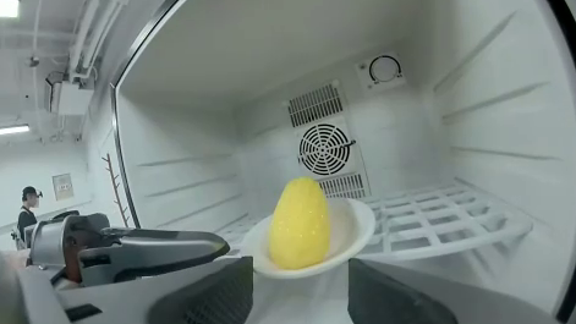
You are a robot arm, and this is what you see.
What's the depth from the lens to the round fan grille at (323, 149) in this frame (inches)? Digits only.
11.2
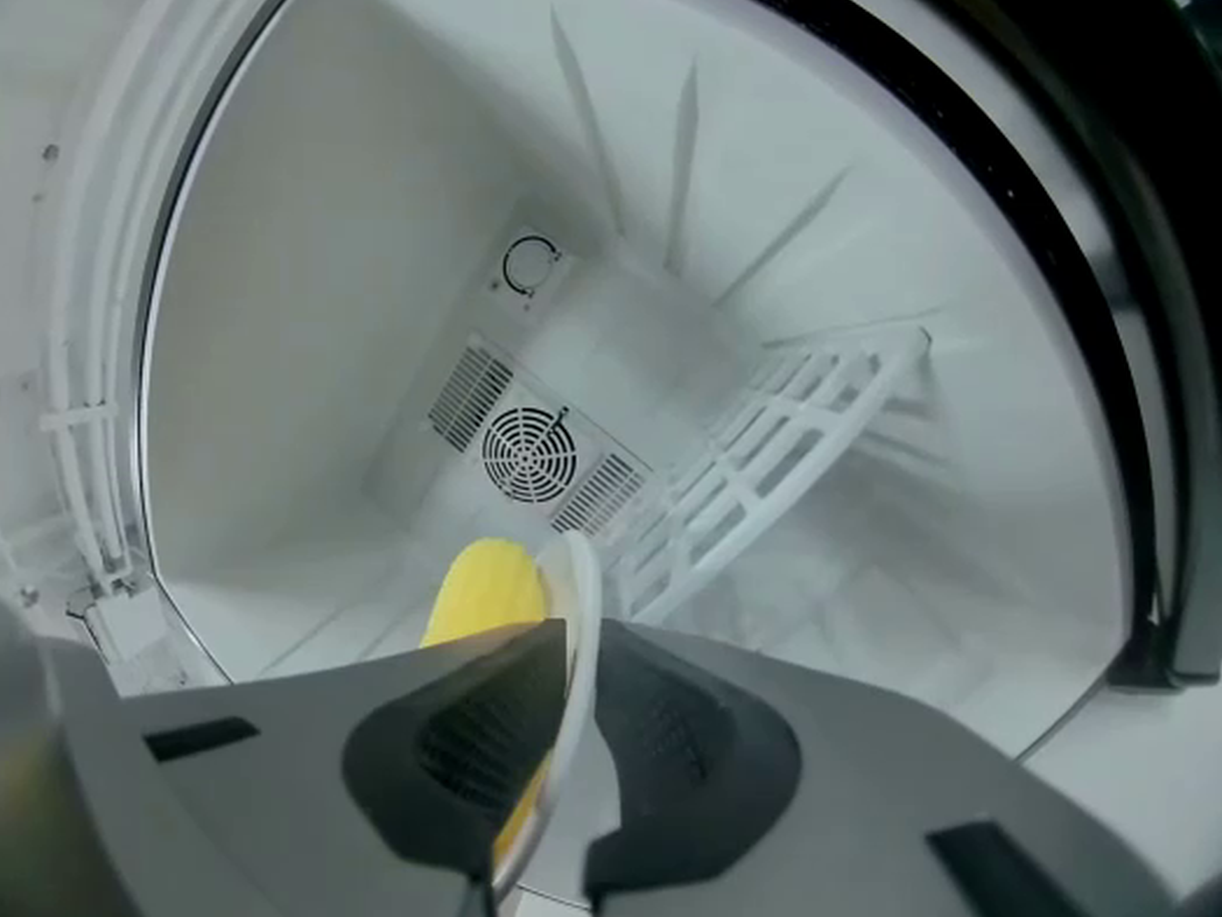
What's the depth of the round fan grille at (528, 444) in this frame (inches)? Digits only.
11.0
